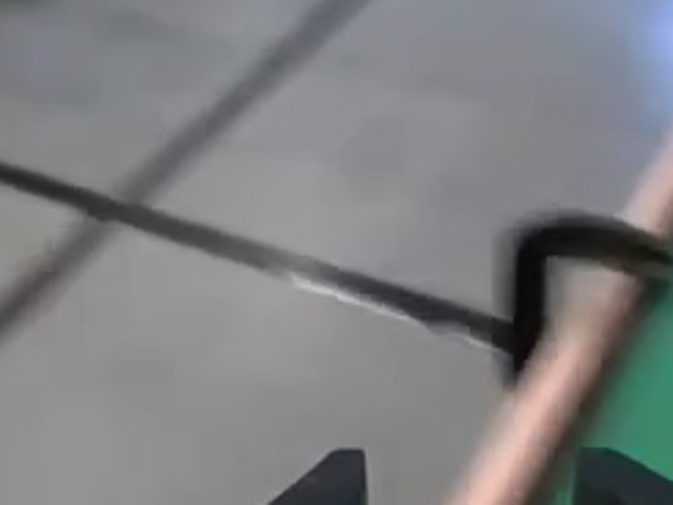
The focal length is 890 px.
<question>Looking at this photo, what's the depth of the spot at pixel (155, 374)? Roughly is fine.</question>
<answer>Approximately 166 centimeters.</answer>
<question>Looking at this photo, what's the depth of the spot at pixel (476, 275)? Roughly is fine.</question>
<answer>Approximately 173 centimeters.</answer>
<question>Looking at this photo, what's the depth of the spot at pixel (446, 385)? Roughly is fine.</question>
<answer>Approximately 154 centimeters.</answer>
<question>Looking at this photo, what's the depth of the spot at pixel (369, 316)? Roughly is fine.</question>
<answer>Approximately 169 centimeters.</answer>
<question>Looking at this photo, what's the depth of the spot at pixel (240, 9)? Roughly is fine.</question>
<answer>Approximately 271 centimeters.</answer>
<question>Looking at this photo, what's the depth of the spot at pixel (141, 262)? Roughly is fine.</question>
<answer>Approximately 192 centimeters.</answer>
